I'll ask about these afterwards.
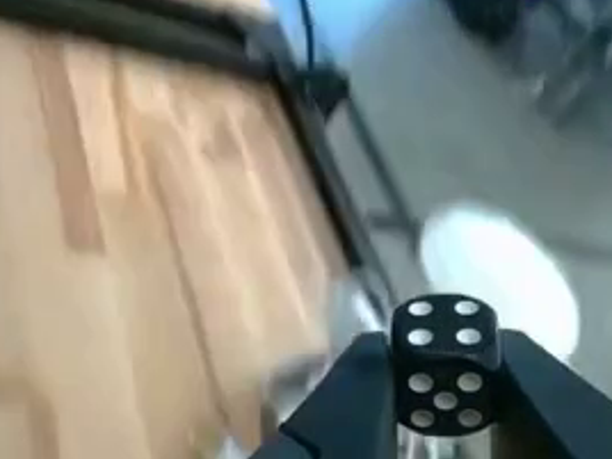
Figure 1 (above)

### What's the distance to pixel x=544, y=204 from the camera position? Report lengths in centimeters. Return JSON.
{"answer_cm": 288.5}

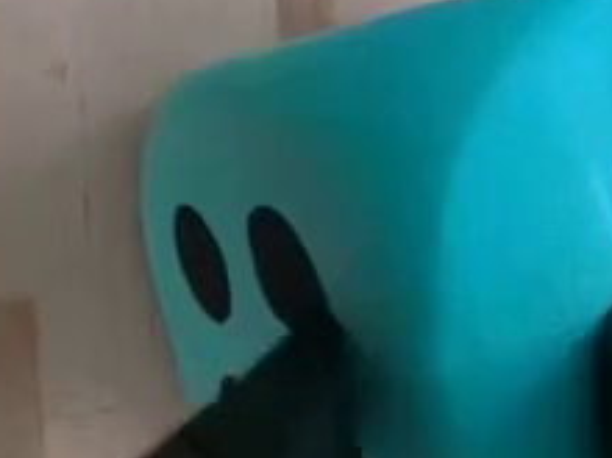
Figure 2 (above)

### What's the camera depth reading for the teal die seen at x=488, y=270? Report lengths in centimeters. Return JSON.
{"answer_cm": 8.7}

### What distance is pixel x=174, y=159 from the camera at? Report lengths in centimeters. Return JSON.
{"answer_cm": 12.3}

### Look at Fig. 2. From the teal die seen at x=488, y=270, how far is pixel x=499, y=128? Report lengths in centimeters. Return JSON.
{"answer_cm": 1.4}

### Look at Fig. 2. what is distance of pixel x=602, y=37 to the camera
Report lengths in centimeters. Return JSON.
{"answer_cm": 8.9}

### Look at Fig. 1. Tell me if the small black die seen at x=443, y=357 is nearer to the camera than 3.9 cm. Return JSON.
{"answer": false}

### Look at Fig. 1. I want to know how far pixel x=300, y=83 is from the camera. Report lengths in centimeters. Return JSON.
{"answer_cm": 68.0}

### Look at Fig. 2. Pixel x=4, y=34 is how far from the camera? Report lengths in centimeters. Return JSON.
{"answer_cm": 12.1}

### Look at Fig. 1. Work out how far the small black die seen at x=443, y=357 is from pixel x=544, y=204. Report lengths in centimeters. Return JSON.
{"answer_cm": 294.4}

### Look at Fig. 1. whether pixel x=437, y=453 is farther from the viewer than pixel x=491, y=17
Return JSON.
{"answer": false}

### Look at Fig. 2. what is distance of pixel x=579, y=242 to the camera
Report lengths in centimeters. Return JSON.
{"answer_cm": 9.0}

